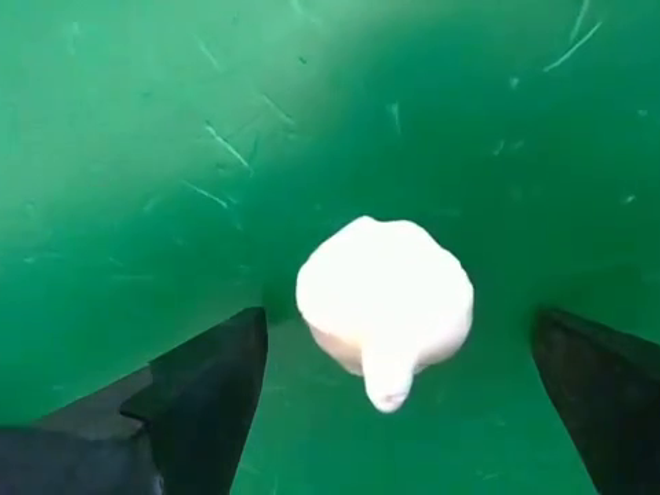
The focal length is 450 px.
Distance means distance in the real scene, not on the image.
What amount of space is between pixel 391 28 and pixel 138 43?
53 mm

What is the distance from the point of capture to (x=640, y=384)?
0.065m

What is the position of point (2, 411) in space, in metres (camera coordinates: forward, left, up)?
(0.142, 0.101, -0.051)

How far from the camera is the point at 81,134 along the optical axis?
0.106 meters

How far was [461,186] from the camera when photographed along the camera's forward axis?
3.87 inches

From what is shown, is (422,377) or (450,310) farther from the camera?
(422,377)

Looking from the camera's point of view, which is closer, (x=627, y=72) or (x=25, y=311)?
(x=627, y=72)

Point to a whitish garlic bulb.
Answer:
[385, 305]

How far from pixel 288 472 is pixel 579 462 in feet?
0.284

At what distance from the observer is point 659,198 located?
94mm

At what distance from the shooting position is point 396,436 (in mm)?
128

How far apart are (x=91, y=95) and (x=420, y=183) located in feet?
0.249

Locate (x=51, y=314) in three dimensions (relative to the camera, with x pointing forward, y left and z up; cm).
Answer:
(12.6, 7.6, -1.8)

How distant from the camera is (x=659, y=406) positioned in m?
0.062

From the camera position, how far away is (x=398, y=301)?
8.4cm

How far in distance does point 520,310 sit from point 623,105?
5.1 cm

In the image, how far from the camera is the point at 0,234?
0.389ft

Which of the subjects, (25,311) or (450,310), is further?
(25,311)
